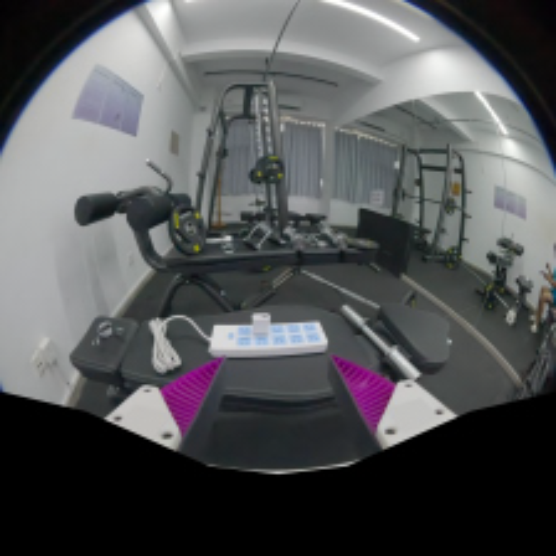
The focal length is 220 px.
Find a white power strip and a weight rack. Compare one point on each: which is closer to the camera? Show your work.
White power strip: at (269, 338), depth ≈ 53.7 cm
Weight rack: at (281, 194), depth ≈ 227.5 cm
Compare the depths: 53.7 < 227.5
Closer to the camera: white power strip
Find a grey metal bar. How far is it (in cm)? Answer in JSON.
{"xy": [378, 341], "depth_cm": 62.7}
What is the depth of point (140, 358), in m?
0.441
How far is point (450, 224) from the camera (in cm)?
351.9
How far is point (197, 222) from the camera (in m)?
1.033
